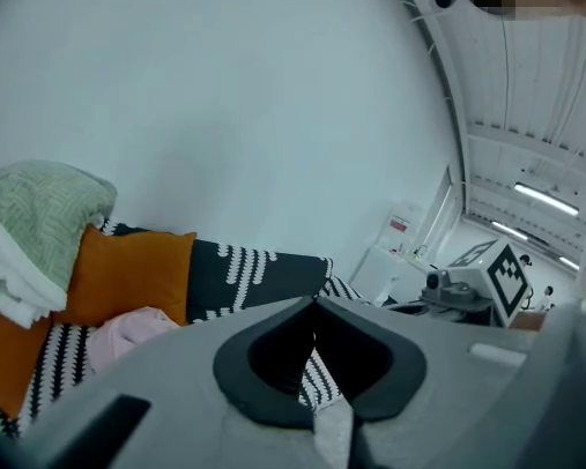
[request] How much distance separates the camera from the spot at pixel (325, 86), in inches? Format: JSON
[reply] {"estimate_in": 26.1}
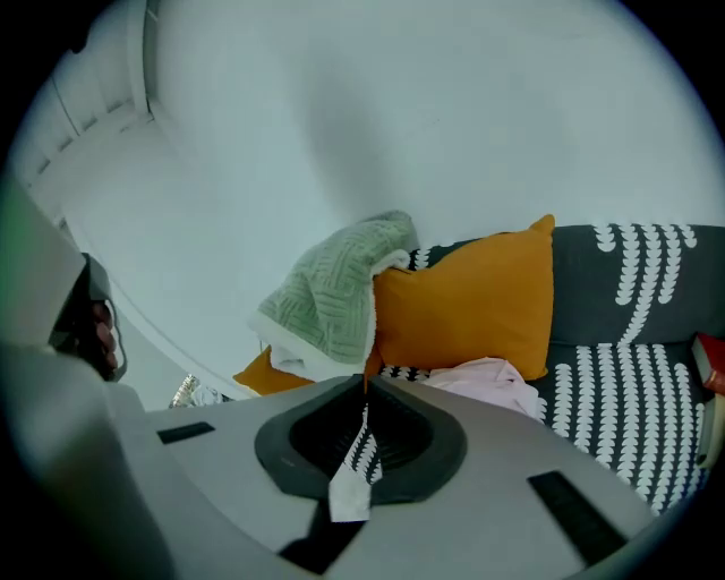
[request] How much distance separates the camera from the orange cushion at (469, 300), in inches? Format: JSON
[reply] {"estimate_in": 11.6}
